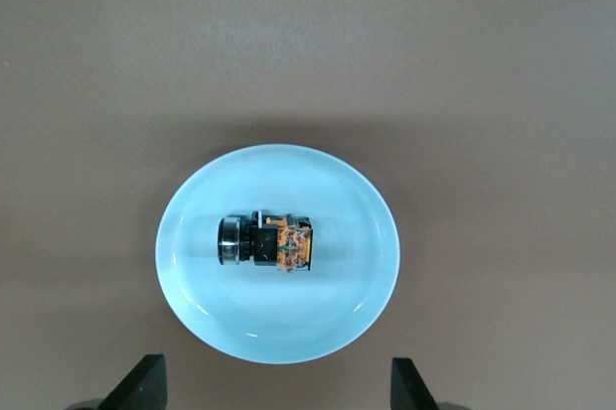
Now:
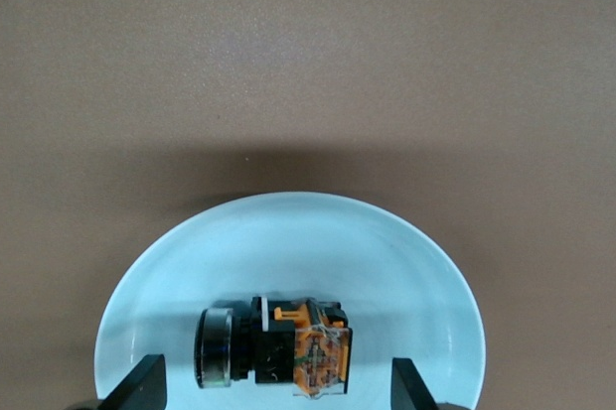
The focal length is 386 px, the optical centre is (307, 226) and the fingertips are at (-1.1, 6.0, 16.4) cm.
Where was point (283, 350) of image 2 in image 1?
[270, 240]
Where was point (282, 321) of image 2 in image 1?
[270, 224]
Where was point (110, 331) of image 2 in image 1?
[165, 230]
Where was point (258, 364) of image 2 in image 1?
[256, 249]
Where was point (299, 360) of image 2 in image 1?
[280, 248]
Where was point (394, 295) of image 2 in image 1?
[344, 214]
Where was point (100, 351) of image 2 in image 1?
[160, 243]
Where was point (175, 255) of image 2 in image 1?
[205, 183]
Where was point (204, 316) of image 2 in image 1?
[222, 222]
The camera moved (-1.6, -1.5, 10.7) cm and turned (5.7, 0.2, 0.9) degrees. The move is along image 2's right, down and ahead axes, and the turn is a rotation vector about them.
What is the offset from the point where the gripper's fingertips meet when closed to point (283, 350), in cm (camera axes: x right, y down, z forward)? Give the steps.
Match in image 1: (270, 240)
Lens distortion: small
Without the rotation = (270, 240) rotated by (-5.7, -0.2, -0.9) degrees = (269, 279)
Disparity in y = 279 - 350 = -71 px
Pixels from centre = 279 - 226 = 53 px
Depth = (focal length · move down - pixels from centre · move ahead) / disparity = (386 · (-1.5) - 53 · 10.7) / (-71) = (-579 - 567.1) / (-71) = -1146.1 / (-71) = 16.1 cm
Right of the camera = (x - centre x) · depth / focal length = (283 - 307) · 16.1 / 386 = -1.0 cm
Down from the camera = (y - centre y) · depth / focal length = (350 - 226) · 16.1 / 386 = 5.2 cm
From the fingertips = (right, down, depth) - fingertips = (-1.0, 5.2, 16.1) - (-1.1, 6.0, 16.4) = (0.1, -0.8, -0.3) cm
Between the fingers? yes
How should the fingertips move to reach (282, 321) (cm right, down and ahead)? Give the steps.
Match in image 1: (270, 224)
Lens distortion: small
Without the rotation = (270, 224) rotated by (-5.7, -0.2, -0.9) degrees = (269, 263)
Disparity in y = 263 - 321 = -58 px
Pixels from centre = 263 - 226 = 37 px
Depth = (focal length · move down - pixels from centre · move ahead) / disparity = (386 · (-1.5) - 37 · 10.7) / (-58) = (-579 - 395.9) / (-58) = -974.9 / (-58) = 16.8 cm
Right of the camera = (x - centre x) · depth / focal length = (282 - 307) · 16.8 / 386 = -1.1 cm
Down from the camera = (y - centre y) · depth / focal length = (321 - 226) · 16.8 / 386 = 4.1 cm
From the fingertips = (right, down, depth) - fingertips = (-1.1, 4.1, 16.8) - (-1.1, 6.0, 16.4) = (0.0, -1.9, 0.4) cm
Between the fingers? maybe
